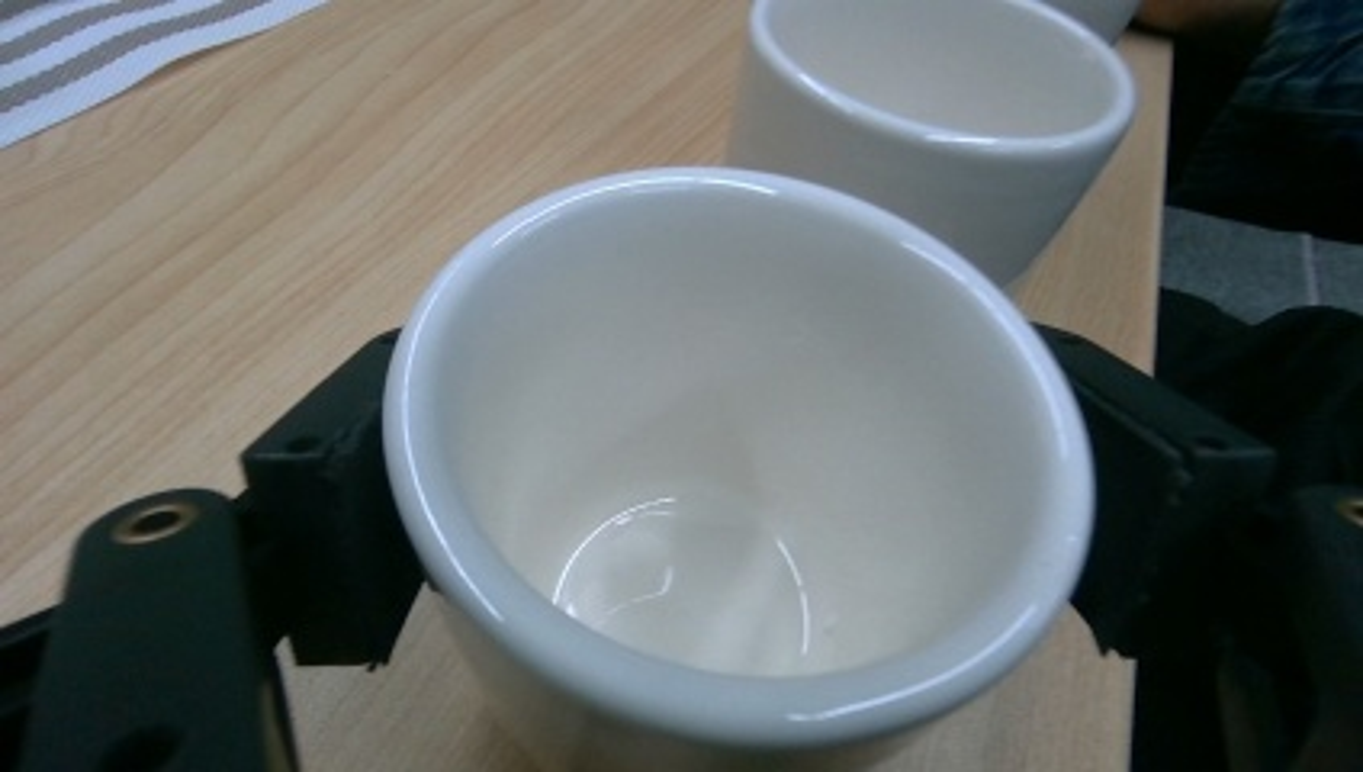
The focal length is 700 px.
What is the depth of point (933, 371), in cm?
9.1
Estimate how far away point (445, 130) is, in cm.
20.4
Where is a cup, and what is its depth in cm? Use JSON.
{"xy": [740, 474], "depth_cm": 11.9}
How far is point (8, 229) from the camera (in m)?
0.161
